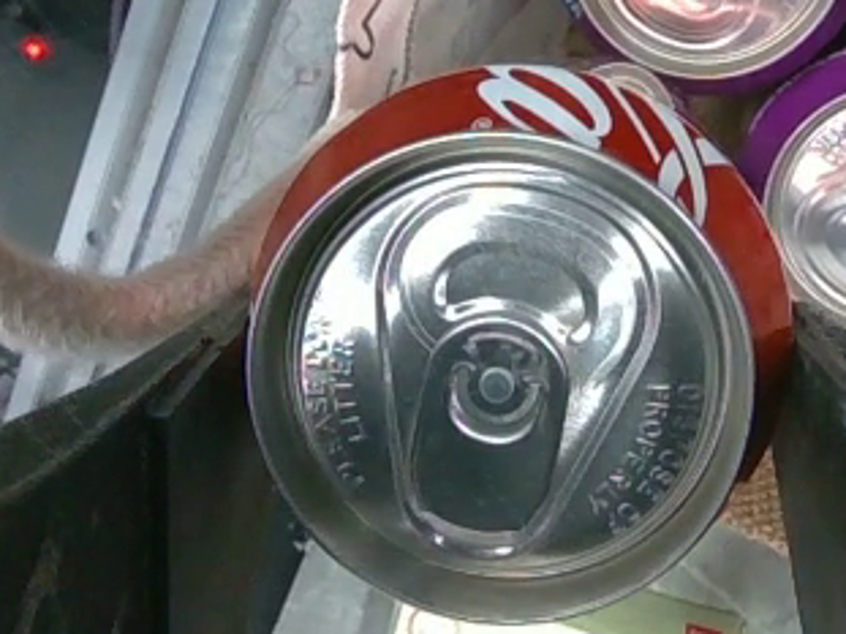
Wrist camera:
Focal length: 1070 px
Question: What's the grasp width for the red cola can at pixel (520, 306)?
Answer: 6.3 cm

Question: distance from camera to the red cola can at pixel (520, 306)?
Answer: 11.6 cm

